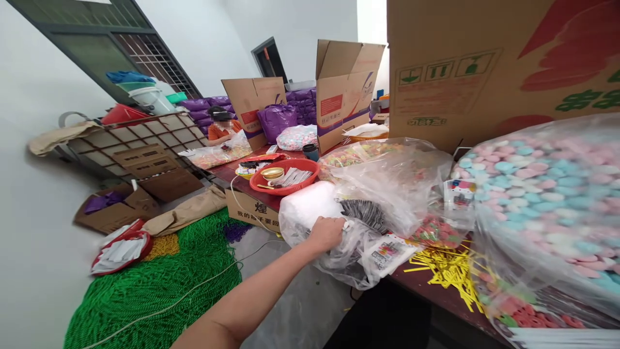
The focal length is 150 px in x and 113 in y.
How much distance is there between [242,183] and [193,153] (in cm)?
77.4

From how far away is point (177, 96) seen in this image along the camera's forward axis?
189.7cm

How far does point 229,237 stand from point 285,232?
104.2 cm

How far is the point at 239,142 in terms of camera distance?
1266mm

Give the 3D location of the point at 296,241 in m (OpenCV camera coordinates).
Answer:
(-0.031, 0.234, 0.402)

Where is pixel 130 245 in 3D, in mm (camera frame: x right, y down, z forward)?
(-1207, 641, 1026)

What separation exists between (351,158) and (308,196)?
273 millimetres

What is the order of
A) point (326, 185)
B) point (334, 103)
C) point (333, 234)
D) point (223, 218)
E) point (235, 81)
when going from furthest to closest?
point (223, 218) → point (235, 81) → point (334, 103) → point (326, 185) → point (333, 234)

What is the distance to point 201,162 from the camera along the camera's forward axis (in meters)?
1.120

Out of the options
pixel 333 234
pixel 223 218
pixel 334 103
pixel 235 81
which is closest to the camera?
pixel 333 234

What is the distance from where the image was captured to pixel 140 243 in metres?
1.039

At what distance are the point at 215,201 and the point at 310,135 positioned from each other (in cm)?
111.0

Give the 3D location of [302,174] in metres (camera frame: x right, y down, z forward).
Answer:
(-0.025, 0.001, 0.648)

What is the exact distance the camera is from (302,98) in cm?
237.3

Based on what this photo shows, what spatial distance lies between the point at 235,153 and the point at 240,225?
2.521 ft

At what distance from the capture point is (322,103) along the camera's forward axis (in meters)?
0.706

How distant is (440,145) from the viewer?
586mm

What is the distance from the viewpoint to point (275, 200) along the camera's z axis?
2.009 feet

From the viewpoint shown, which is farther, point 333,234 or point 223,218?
point 223,218

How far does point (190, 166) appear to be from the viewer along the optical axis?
7.523 feet

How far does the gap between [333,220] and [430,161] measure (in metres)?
0.493

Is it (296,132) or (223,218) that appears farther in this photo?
(223,218)

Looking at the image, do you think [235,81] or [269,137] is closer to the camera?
[235,81]
